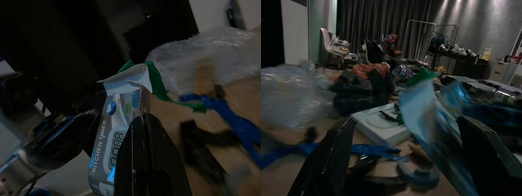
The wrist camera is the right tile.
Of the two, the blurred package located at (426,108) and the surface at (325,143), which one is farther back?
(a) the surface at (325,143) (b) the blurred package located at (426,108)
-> (b) the blurred package located at (426,108)
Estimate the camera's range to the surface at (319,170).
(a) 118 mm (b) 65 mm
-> (b) 65 mm
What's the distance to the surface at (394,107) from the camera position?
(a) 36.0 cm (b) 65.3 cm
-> (a) 36.0 cm
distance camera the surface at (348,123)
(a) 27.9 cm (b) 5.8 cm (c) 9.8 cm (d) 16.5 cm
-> (c) 9.8 cm
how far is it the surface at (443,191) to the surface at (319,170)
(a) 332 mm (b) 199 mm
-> (b) 199 mm
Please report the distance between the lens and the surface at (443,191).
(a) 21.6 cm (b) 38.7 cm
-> (a) 21.6 cm
